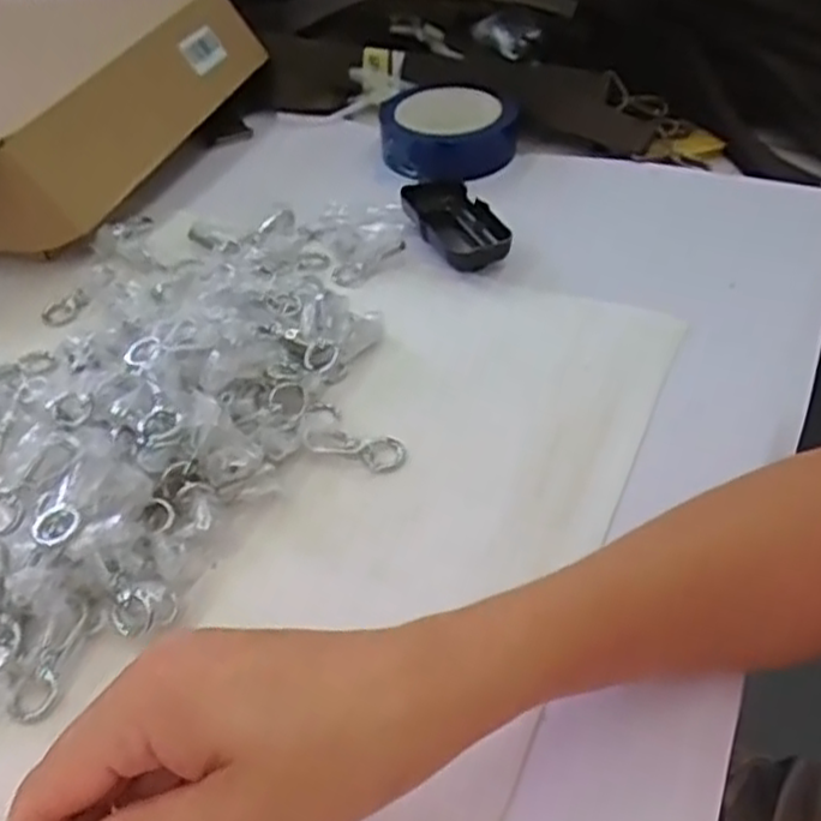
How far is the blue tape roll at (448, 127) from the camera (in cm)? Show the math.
Opposite edges: (380, 131), (517, 131)
True size ≈ 11.8 cm
Apparent size = 517 - 380 = 137 px
Focal length ≈ 830 px
Depth = focal length · true size / apparent size = 830 · 11.8 / 137 = 71.5 cm
